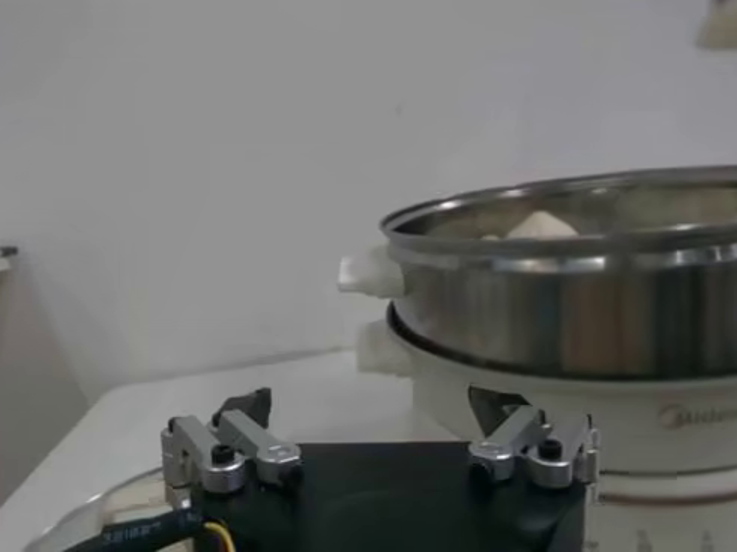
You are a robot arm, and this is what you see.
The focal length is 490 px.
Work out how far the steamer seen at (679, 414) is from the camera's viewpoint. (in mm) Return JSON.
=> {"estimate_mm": 239}
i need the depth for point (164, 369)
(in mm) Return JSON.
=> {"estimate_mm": 691}
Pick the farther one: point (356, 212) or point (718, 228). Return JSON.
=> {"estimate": "point (356, 212)"}
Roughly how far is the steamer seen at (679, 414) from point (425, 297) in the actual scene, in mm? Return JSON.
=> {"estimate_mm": 140}
